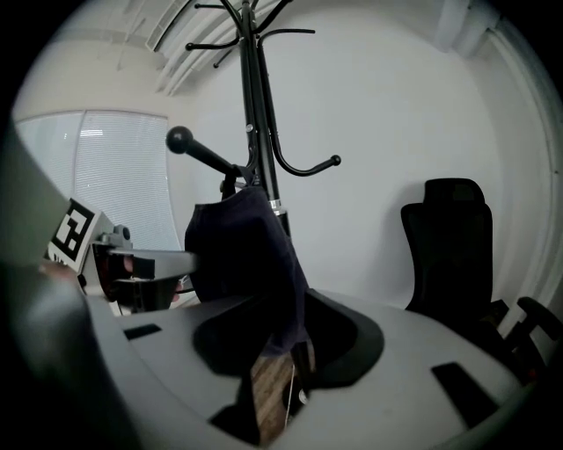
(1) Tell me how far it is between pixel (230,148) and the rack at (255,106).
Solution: around 43 inches
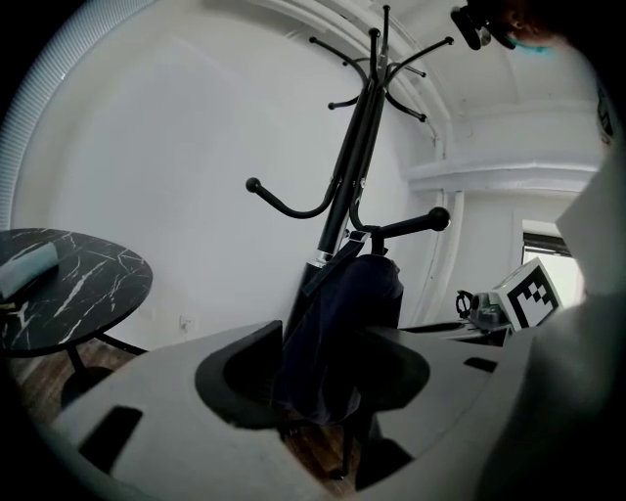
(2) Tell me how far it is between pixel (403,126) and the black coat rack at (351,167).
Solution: around 75 inches
